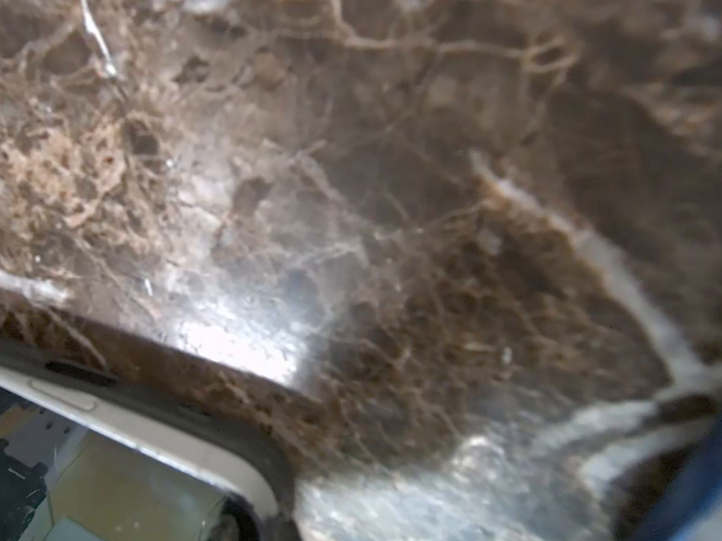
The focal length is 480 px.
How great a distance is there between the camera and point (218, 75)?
78mm

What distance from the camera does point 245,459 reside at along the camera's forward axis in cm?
9.1

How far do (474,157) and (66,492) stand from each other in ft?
0.399

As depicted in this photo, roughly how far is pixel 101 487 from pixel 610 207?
0.120 m

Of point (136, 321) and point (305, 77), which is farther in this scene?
point (136, 321)

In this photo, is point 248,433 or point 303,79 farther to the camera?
point 248,433

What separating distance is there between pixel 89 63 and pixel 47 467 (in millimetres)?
96

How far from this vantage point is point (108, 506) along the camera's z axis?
4.30 inches

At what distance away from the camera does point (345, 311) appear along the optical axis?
89 millimetres

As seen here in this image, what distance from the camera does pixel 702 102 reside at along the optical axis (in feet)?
0.235

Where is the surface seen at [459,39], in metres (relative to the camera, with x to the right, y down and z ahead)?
(0.013, -0.030, 0.072)

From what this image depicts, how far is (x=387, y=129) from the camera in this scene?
0.077 m

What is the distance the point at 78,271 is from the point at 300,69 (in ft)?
0.211

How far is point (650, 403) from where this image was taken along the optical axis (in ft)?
0.283

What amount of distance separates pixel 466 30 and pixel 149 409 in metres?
0.086

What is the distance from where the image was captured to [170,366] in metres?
0.100

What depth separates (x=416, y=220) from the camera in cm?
8.2

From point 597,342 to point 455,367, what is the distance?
21mm

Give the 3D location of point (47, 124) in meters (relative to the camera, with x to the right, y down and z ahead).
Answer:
(-0.063, -0.028, 0.085)

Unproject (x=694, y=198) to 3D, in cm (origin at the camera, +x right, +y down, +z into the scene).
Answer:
(4.3, -0.9, 7.6)

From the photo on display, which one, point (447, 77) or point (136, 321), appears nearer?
point (447, 77)
